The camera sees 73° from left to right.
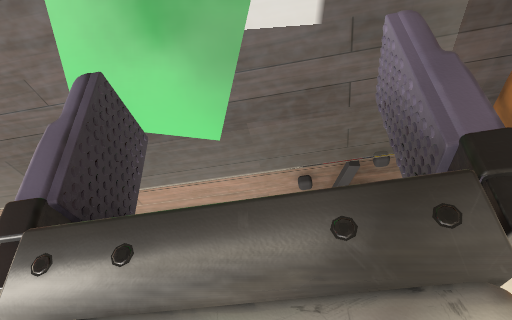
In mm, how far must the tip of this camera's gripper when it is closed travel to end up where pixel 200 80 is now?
52

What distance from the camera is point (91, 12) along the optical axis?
142 mm

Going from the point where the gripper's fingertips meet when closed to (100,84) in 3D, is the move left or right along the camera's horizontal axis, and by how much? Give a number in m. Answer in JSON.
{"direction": "left", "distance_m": 0.050}

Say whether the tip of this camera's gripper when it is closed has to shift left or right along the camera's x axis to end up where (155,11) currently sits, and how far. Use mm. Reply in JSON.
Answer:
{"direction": "left", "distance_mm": 38}

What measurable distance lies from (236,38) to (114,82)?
6.6 centimetres

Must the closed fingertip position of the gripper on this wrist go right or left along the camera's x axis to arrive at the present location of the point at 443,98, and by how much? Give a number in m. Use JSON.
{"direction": "right", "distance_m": 0.048}

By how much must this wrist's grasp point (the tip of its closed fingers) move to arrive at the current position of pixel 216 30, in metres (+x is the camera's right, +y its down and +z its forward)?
(-0.014, -0.029, 0.023)

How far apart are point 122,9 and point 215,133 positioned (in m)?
0.085

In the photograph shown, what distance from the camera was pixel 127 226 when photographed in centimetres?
7.2

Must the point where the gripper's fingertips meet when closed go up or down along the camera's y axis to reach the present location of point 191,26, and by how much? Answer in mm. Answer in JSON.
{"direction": "up", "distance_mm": 30}

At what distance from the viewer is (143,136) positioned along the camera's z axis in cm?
14.4

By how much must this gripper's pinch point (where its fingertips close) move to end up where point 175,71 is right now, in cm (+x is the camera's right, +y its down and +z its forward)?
(-3.6, -1.5, 4.0)

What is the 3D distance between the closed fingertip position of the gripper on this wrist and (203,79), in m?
0.051

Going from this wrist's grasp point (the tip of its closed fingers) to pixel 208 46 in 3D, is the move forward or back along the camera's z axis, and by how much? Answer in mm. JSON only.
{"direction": "forward", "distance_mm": 29}

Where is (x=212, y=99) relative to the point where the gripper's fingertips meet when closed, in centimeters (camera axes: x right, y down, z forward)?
(-2.0, -0.5, 5.5)

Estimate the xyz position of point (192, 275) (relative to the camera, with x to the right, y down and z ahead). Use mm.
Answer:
(-12, 21, 63)

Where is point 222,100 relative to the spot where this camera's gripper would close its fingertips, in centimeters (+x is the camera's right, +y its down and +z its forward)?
(-1.5, -0.4, 5.6)

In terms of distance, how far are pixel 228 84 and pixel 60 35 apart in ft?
0.252

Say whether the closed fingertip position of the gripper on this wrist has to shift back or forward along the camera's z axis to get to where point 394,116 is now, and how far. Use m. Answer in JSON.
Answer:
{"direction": "back", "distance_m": 0.017}

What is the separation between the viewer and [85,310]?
63mm
